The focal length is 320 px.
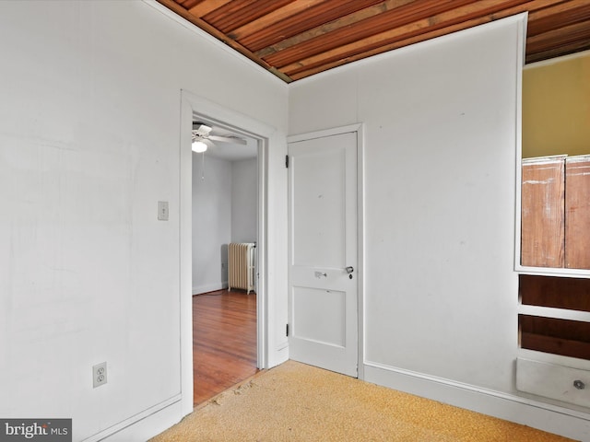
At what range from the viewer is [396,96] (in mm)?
2463

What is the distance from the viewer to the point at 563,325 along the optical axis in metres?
2.34

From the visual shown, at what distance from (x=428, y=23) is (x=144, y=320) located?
2606 millimetres

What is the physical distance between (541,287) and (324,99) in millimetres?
2265

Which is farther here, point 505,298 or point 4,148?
point 505,298

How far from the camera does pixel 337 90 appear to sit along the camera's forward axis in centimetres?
275

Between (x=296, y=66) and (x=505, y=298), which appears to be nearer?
(x=505, y=298)

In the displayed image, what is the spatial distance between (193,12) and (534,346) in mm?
3237

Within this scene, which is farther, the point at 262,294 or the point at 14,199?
the point at 262,294

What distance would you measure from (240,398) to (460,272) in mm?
1795

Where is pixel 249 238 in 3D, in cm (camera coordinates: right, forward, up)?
(-90, 636, -36)

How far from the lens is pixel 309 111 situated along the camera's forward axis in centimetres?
292

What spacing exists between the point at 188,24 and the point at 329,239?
1.89m

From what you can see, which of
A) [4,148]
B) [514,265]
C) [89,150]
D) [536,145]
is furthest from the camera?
[536,145]

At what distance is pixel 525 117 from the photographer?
2586mm

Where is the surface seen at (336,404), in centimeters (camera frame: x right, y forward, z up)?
(29, 222, -127)

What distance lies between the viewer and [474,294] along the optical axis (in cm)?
218

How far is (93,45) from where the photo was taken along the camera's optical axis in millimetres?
1656

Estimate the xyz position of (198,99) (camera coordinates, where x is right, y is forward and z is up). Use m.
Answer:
(-0.66, 2.20, 0.83)

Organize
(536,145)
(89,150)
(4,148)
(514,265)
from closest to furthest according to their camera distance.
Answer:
(4,148) < (89,150) < (514,265) < (536,145)

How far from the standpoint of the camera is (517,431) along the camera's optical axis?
1937 millimetres

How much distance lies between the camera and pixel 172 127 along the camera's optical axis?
2.04m

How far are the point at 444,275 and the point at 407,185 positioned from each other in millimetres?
704
